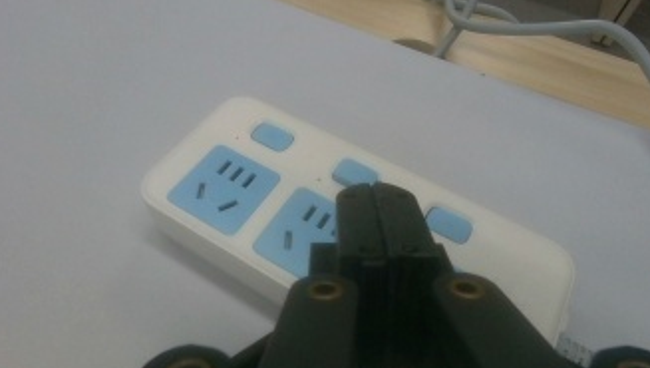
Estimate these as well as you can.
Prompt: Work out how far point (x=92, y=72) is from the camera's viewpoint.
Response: 25.7 cm.

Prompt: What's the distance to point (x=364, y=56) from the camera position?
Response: 27.5 cm.

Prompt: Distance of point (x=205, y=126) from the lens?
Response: 19.6 cm.

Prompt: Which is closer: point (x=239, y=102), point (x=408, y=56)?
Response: Point (x=239, y=102).

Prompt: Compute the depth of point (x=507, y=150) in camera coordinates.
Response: 23.4 cm.

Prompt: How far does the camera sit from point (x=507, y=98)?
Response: 25.8 cm.

